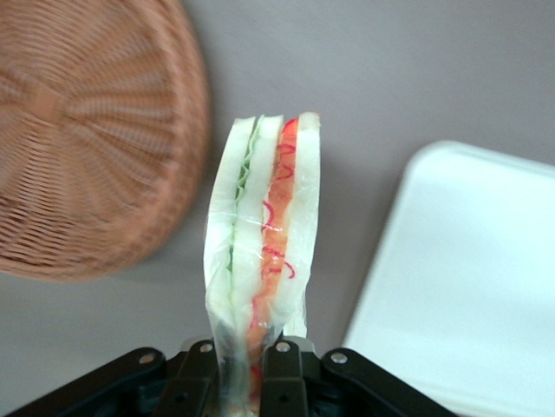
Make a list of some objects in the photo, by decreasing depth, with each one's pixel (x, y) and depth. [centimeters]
white plastic tray: [457, 301]; 33.0 cm
brown wicker basket: [104, 114]; 28.3 cm

